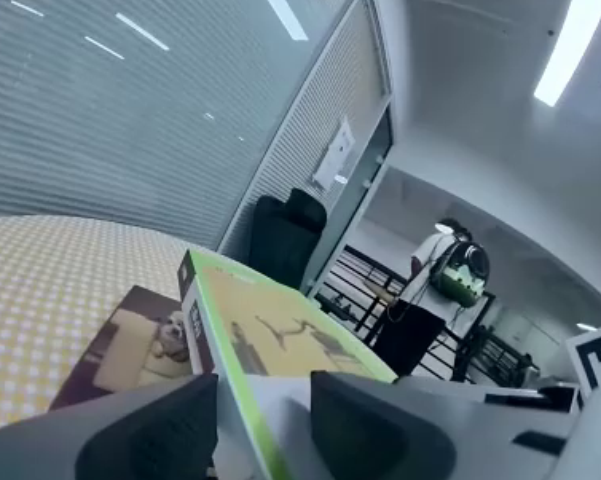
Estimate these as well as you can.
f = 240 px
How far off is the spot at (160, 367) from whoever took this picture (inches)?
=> 7.8 inches
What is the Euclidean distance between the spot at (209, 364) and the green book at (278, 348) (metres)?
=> 0.040 metres
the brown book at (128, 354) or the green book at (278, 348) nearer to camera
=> The green book
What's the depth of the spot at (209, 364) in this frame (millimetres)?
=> 100 millimetres
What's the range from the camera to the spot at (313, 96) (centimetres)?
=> 117.1 centimetres
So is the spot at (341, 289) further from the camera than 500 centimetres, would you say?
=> No
